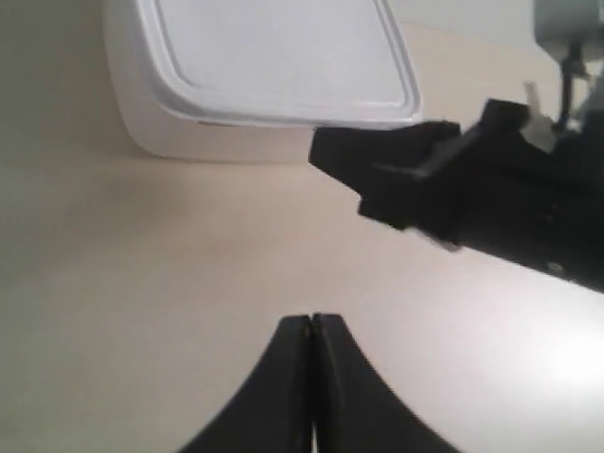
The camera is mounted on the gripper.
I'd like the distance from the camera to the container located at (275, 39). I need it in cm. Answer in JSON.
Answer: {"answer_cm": 30.4}
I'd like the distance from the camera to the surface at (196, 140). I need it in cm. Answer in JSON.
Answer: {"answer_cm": 30.3}
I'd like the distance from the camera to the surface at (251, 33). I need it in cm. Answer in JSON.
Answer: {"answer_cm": 29.6}
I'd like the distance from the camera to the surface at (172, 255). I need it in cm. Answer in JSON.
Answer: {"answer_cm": 29.2}
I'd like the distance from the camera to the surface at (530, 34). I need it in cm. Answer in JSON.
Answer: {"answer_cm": 56.8}
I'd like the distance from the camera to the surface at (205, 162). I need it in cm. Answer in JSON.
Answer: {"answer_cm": 32.6}
